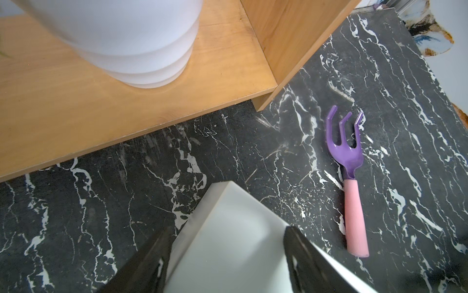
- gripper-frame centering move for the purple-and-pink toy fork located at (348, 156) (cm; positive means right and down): [19.5, 4.9]
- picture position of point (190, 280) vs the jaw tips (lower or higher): lower
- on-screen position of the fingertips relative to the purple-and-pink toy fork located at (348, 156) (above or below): below
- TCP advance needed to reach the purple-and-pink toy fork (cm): 16.6
